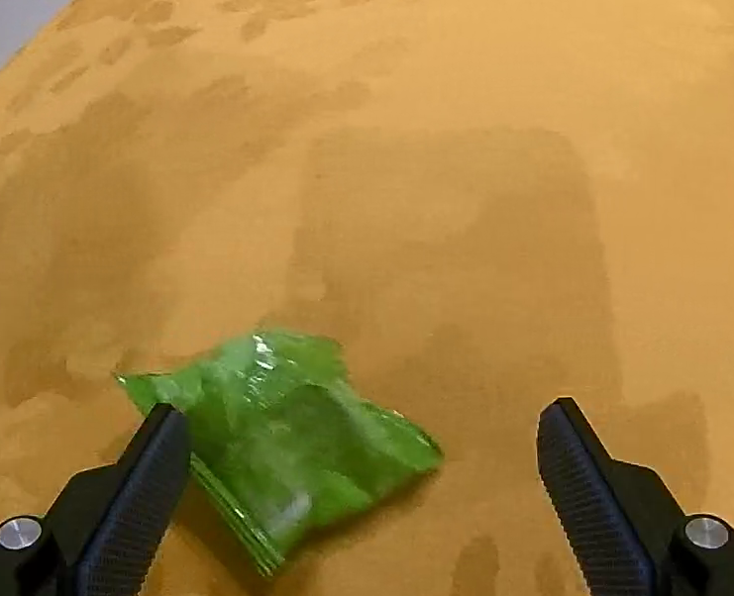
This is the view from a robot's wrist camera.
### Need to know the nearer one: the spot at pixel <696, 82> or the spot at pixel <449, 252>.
spot at pixel <449, 252>

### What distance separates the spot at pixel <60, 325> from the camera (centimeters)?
17.8

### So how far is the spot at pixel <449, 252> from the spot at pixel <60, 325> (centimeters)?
12.4

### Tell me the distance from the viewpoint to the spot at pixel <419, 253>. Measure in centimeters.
18.1

